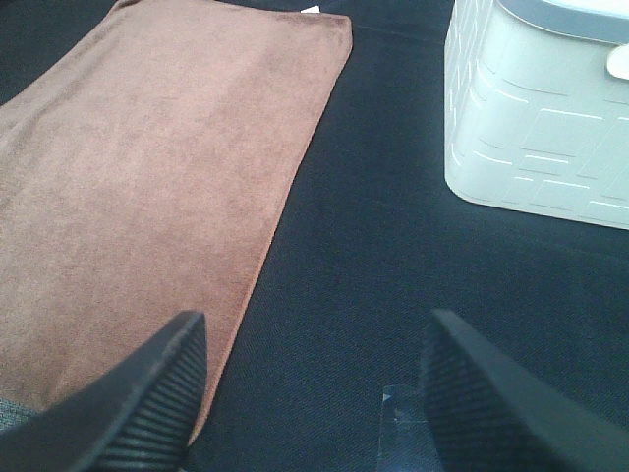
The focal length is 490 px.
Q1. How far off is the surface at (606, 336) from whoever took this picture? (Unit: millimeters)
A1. 412

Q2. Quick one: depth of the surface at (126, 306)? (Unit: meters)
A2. 0.395

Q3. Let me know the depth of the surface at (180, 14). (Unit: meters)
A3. 0.676

